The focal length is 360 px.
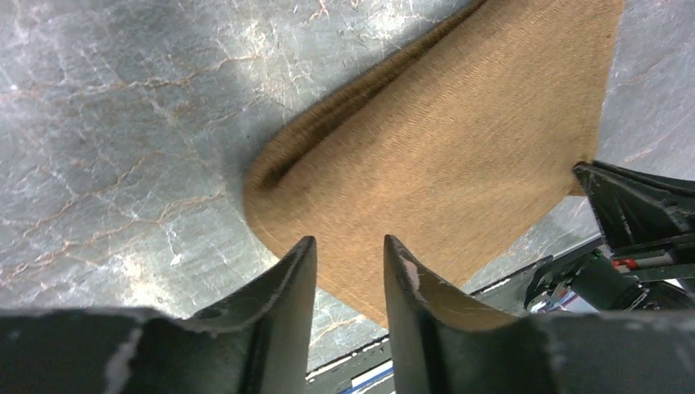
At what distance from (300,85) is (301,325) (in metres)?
0.105

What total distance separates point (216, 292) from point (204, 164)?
3.18 inches

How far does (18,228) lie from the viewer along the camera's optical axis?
0.131 metres

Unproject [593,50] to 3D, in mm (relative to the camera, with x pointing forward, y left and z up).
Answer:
(238, -163, 100)

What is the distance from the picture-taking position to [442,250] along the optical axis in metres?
0.287

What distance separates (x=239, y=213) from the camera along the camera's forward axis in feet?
0.576

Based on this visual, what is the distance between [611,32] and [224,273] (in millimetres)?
293

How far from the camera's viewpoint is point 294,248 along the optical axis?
0.412 ft

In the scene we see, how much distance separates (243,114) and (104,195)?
0.064 meters

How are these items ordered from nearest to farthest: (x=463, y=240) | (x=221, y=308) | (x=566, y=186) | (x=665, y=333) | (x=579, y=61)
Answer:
(x=665, y=333) → (x=221, y=308) → (x=579, y=61) → (x=463, y=240) → (x=566, y=186)

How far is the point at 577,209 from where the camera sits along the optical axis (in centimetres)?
39.0

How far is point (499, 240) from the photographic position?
12.91 inches

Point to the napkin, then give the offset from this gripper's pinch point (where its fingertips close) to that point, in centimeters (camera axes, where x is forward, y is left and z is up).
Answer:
(459, 139), offset (6.8, -6.7, 5.4)

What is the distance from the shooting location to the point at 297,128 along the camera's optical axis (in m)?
0.165

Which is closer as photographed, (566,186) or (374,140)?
(374,140)

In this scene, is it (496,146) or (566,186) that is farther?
(566,186)

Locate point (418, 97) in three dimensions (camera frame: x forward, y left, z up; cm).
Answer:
(17.8, -3.3, 5.1)

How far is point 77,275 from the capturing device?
0.152m
